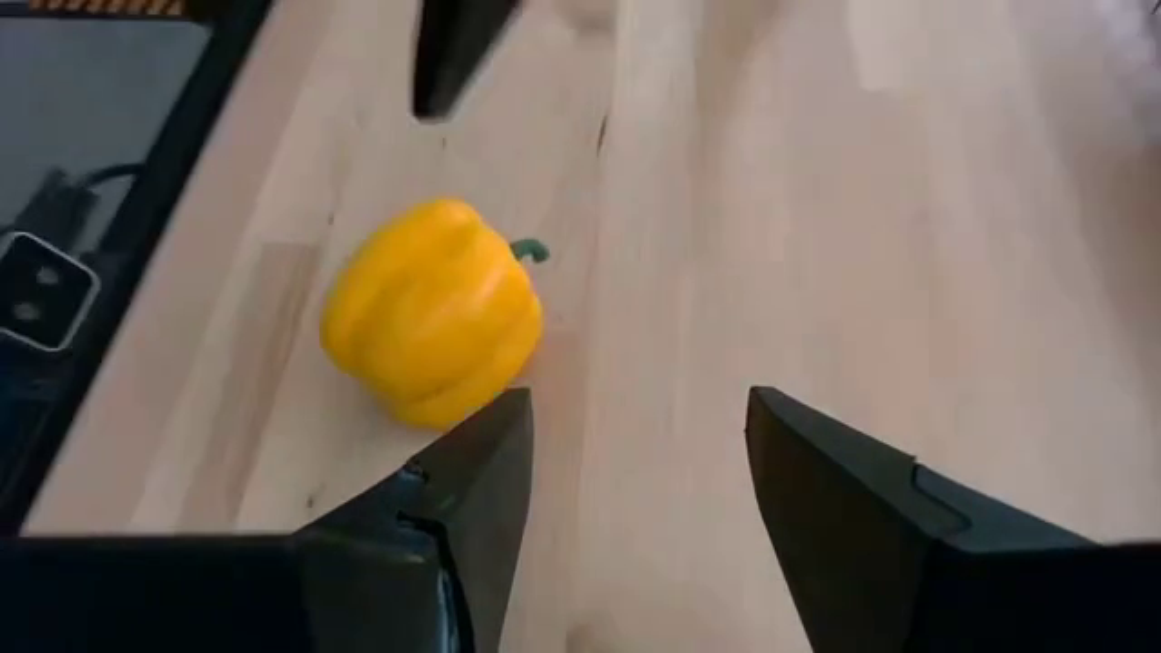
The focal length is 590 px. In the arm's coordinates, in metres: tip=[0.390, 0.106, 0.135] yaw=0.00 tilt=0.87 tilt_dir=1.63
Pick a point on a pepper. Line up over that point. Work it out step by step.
Pepper: pixel (432, 312)
Going straight down, the gripper lands at: (633, 547)
Offset right in the picture ≈ -0.066 m
Offset up in the picture ≈ 0.065 m
Picture right, in the arm's axes = (cos(yaw), sin(yaw)) = (cos(0.00), sin(0.00)) = (1.000, 0.000)
Picture up, in the arm's axes = (-sin(yaw), cos(yaw)) = (0.000, 1.000)
Move = offset right × picture right + offset up × picture up = -0.066 × (1.000, 0.000) + 0.065 × (0.000, 1.000) = (-0.066, 0.065) m
Target = tip + move = (0.390, 0.106) + (-0.066, 0.065) = (0.324, 0.171) m
Distance to move = √((-0.066)² + 0.065²) = 0.093 m
Lined up before the move (within 0.02 m)? 0.093 ≥ 0.02, so no
